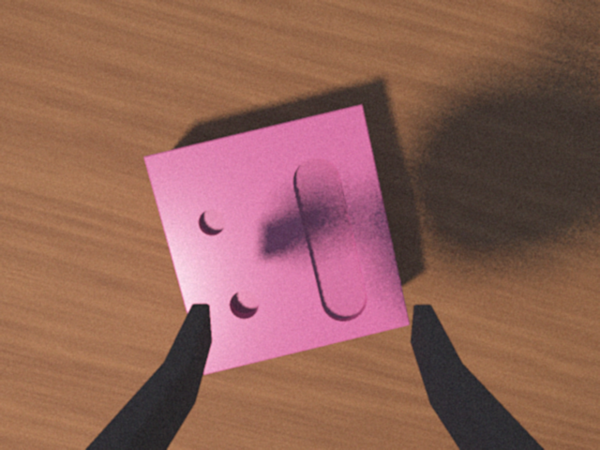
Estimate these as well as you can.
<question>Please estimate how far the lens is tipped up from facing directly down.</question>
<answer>8 degrees.</answer>
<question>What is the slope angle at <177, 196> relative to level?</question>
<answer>0 degrees.</answer>
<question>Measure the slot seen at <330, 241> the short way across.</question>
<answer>0.8 in.</answer>
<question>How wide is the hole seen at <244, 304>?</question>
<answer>0.5 in.</answer>
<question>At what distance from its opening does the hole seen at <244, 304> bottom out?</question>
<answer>0.3 in.</answer>
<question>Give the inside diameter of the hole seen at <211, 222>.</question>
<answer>0.4 in.</answer>
